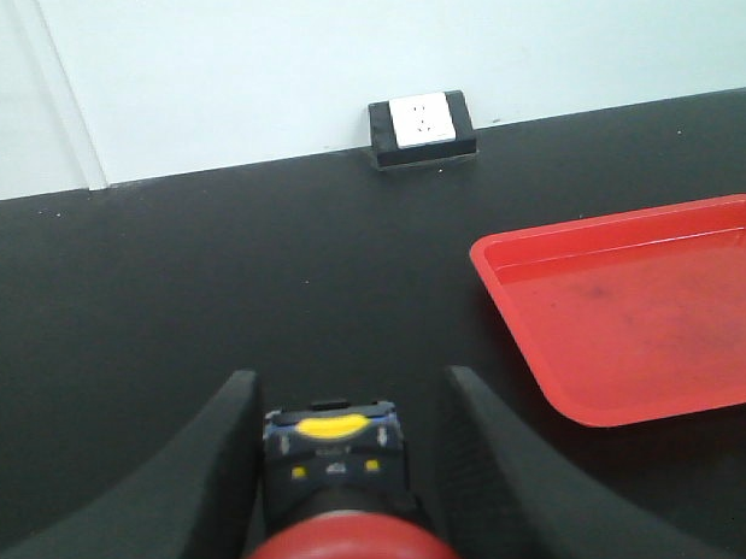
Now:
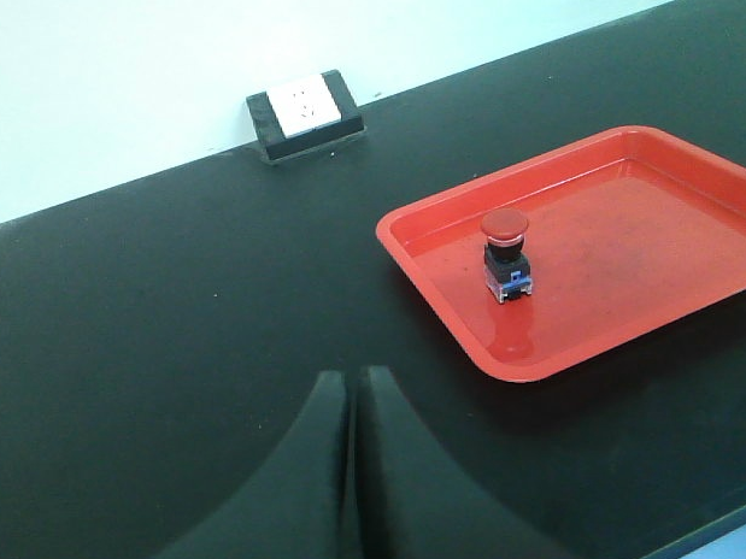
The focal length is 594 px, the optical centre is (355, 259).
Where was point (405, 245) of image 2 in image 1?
[497, 270]
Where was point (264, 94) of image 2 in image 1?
[386, 104]
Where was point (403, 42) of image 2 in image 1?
[532, 74]
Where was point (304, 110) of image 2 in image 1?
[421, 124]
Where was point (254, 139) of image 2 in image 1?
[369, 144]
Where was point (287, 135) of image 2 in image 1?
[400, 145]
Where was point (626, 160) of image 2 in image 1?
[744, 230]
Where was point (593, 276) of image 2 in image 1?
[687, 338]
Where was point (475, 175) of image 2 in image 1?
[581, 215]
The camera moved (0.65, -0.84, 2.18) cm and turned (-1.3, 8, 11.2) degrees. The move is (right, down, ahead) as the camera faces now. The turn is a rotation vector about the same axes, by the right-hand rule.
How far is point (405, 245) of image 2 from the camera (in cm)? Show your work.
Same point in image 1: (497, 270)
Lens distortion: small
Without the rotation = (497, 270) rotated by (1.3, -8, -11.2) degrees = (410, 237)
Disparity in y = 237 - 245 = -8 px, too small to triangulate
Depth by eye: about 61.2 cm
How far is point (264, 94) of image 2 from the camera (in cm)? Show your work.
Same point in image 1: (386, 104)
Lens distortion: small
Without the rotation = (386, 104) rotated by (1.3, -8, -11.2) degrees = (271, 94)
Disparity in x = 271 - 264 = 7 px, too small to triangulate
Depth by eye: about 86.8 cm
